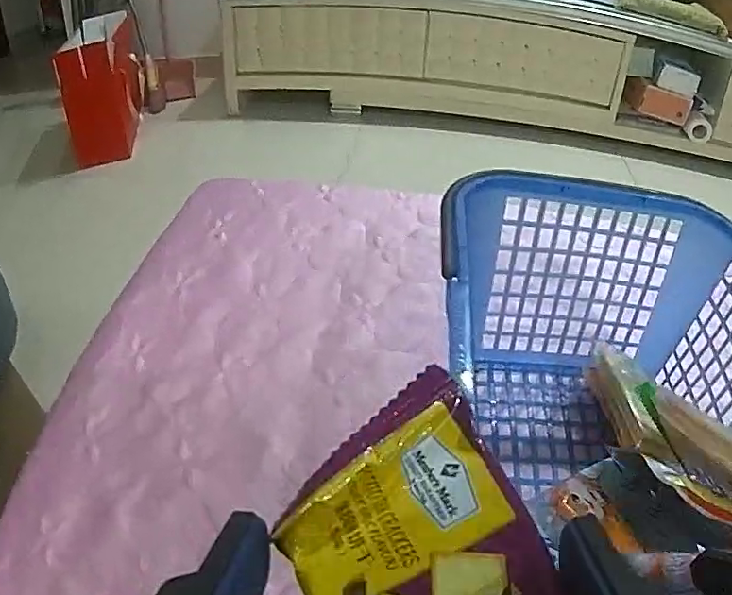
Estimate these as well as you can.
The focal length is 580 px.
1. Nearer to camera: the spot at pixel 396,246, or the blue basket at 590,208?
It looks like the blue basket at 590,208 is nearer.
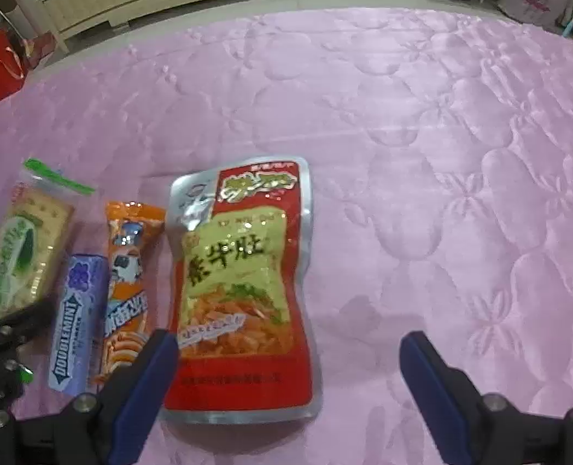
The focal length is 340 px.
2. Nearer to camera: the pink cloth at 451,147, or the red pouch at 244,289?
It looks like the red pouch is nearer.
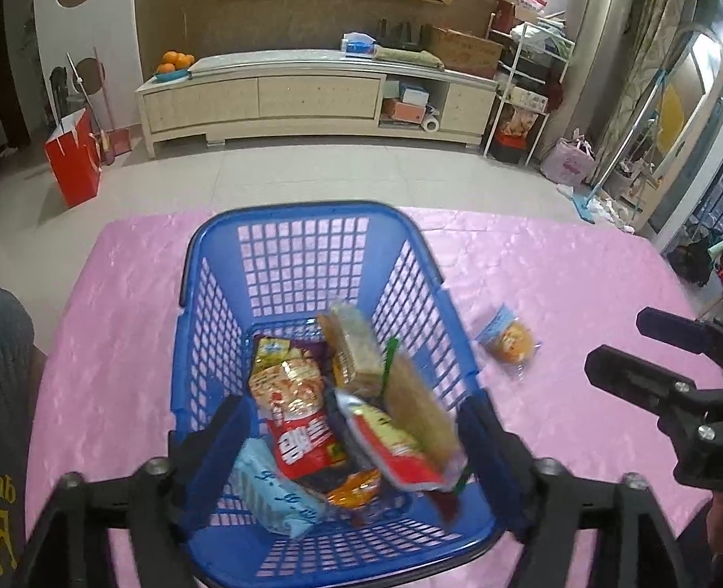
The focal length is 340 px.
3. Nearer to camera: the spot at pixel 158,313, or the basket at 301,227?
It looks like the basket at 301,227 is nearer.
